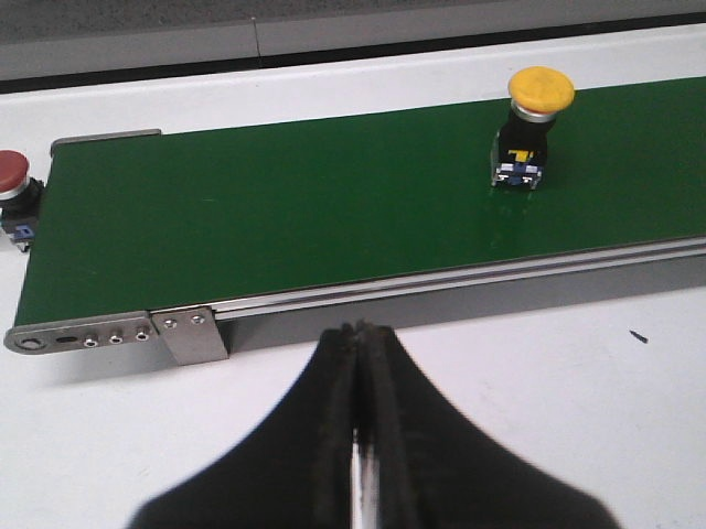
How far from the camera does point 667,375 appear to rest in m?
0.366

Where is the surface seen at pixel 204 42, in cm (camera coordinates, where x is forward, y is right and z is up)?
(53.2, -14.6, 19.3)

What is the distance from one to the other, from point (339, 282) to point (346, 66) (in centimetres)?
31.4

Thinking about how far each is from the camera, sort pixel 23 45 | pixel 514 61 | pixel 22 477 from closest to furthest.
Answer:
pixel 22 477
pixel 23 45
pixel 514 61

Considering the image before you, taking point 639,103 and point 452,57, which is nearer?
point 639,103

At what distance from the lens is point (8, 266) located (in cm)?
41.5

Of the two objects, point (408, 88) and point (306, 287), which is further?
point (408, 88)

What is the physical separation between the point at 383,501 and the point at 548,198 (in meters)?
0.332

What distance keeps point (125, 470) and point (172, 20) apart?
1.270 ft

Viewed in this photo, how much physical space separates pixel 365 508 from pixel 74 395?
0.332 m

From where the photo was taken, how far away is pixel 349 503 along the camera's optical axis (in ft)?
0.215

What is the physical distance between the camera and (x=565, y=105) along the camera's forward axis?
319 mm

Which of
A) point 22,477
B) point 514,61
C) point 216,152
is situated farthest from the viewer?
point 514,61

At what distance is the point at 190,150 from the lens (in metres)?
0.392

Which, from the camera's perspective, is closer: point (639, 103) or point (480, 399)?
point (480, 399)

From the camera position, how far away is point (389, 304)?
399 millimetres

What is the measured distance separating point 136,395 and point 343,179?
19.8 centimetres

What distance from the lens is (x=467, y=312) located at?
1.298 ft

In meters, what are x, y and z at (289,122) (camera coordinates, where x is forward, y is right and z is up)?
(0.409, -0.049, 0.089)

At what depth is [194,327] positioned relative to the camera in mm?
330

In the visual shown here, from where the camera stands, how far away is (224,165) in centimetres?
38.4

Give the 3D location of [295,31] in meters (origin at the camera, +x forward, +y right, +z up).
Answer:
(0.542, -0.059, 0.208)

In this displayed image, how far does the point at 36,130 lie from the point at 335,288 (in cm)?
35.5
